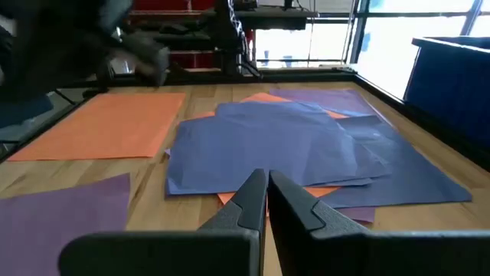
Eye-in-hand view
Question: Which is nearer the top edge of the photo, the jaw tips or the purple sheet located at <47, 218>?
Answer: The jaw tips

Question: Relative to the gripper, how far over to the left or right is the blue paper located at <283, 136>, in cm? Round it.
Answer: 6 to the right

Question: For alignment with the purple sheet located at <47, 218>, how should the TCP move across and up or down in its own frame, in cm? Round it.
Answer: 24 to the left / 13 down

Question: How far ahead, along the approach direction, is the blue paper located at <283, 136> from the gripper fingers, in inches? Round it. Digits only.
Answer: 13

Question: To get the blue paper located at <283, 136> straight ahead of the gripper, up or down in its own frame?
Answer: down

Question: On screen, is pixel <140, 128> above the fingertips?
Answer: Yes

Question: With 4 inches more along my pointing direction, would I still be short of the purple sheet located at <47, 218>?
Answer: Yes

